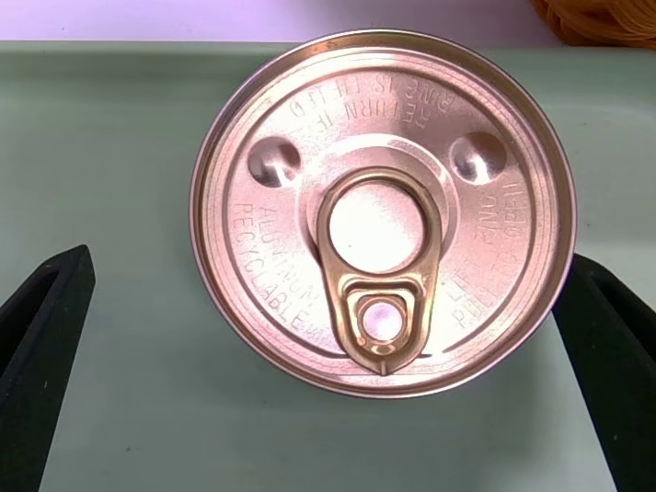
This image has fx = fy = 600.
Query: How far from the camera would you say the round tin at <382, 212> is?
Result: 10.5 centimetres
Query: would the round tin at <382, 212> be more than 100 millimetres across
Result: no
